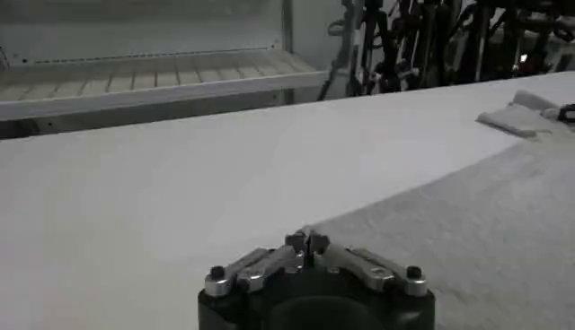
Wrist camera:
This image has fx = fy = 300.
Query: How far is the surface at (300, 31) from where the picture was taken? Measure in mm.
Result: 1167 mm
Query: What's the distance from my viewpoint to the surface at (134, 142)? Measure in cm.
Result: 36.8 cm
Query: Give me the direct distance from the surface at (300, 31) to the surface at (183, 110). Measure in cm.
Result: 55.3 cm
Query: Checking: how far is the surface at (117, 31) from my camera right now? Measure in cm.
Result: 96.3 cm
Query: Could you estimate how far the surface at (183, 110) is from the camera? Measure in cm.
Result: 114.7 cm
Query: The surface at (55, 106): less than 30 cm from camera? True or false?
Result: false
